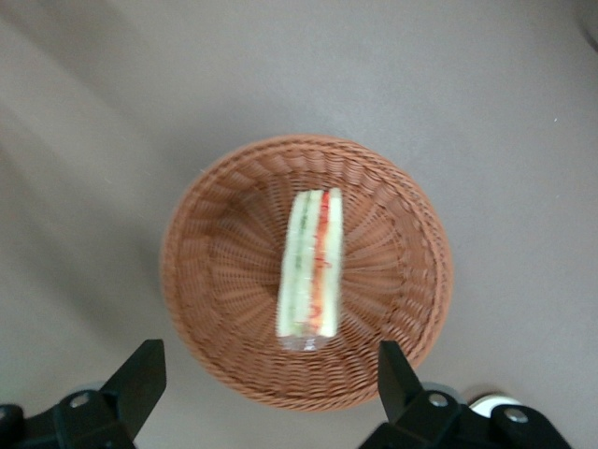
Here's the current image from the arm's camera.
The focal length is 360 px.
**Would the basket at (215, 282) be described as being to the right of the gripper? (yes/no)**
No

**which way does the wedge need to move to get to the basket at (215, 282)? left or right?**
left

**Would the fingertips undershoot the basket at (215, 282) if the gripper advanced 5 in? (yes/no)**
Yes

